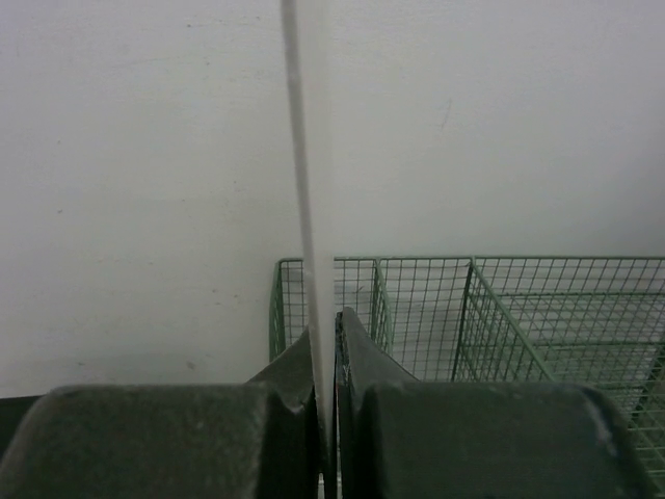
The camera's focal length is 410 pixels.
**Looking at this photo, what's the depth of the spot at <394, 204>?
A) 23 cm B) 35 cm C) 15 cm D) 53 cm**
B)

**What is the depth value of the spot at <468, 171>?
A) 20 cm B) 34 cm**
B)

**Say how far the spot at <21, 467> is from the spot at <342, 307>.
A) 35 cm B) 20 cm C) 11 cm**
A)

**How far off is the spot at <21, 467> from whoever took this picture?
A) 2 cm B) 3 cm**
B)

